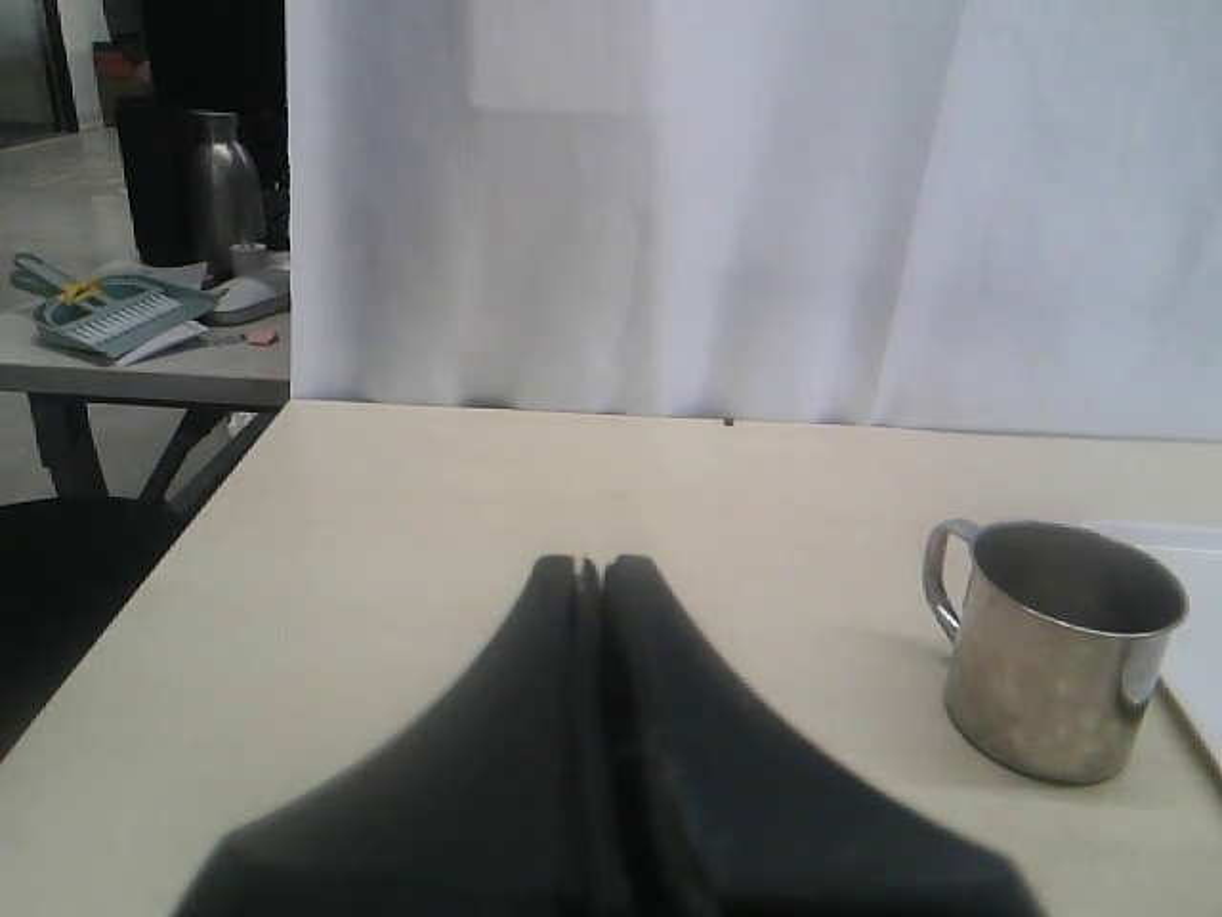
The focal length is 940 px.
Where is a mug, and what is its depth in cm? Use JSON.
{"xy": [1062, 629], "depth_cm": 36.2}
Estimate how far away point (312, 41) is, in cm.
59.8
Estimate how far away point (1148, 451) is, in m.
0.68
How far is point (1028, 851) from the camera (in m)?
0.36
